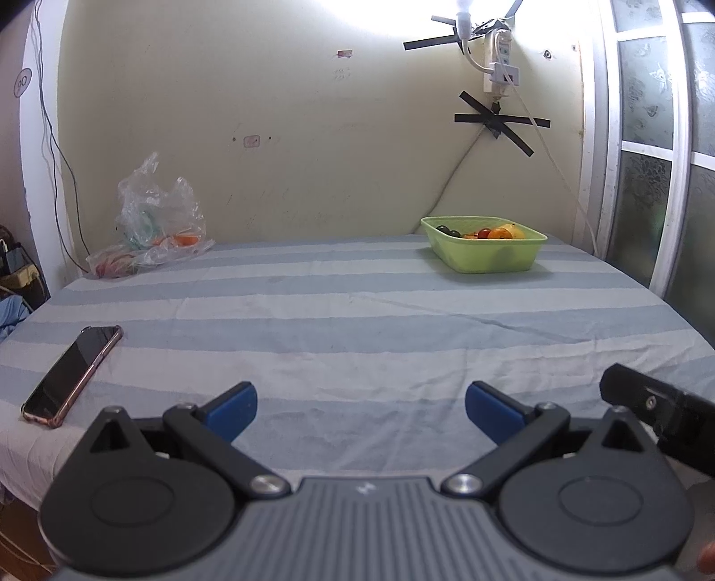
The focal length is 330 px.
### I want to know how far the green basket at (487,259) is from the camera. Report lengths in cm. A rough figure will do. Write numbers in words.
Forty-four centimetres

### Find the distance between pixel (482,298) and the camera. Report lengths in cm. A rough figure will do. Write numbers in words.
Thirty-eight centimetres

### So how much further back is the fruits at (486,231) than the striped sheet at (357,322), then, in cm? A rough figure will do. Write numbers in words.
Eleven centimetres

